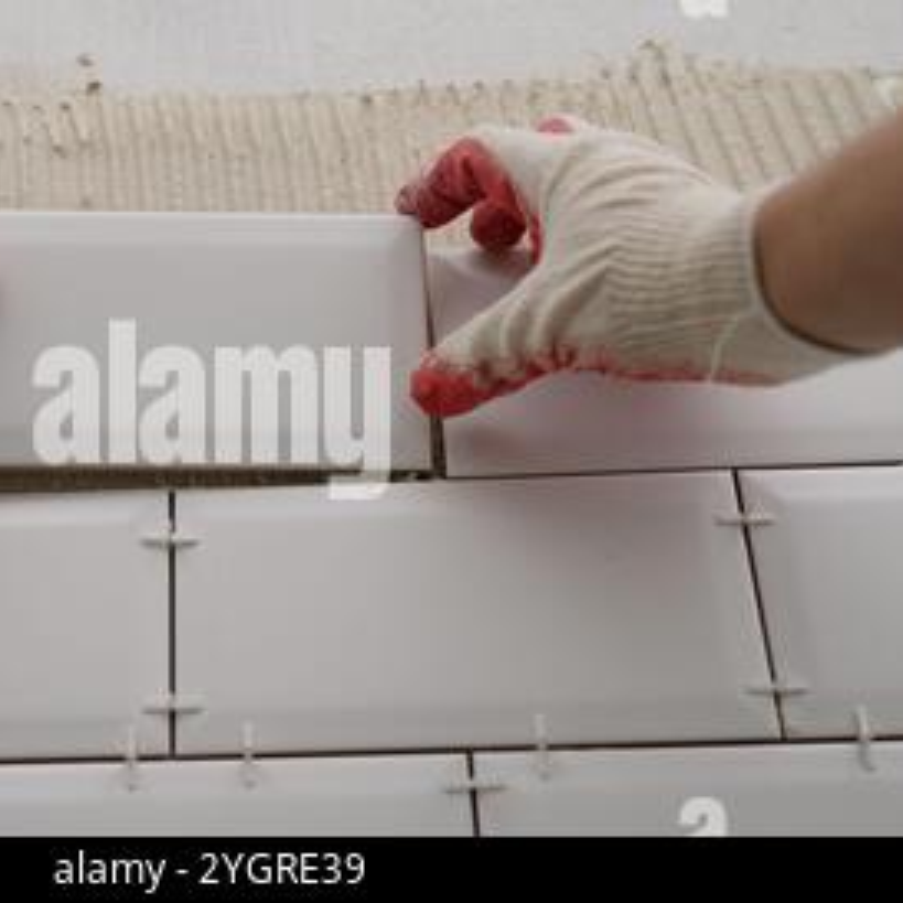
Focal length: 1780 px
Distance of the white ceramic tile at (x=180, y=798) from the lens?
[A] 227 mm
[B] 375 mm
[C] 138 mm
[D] 619 mm
D

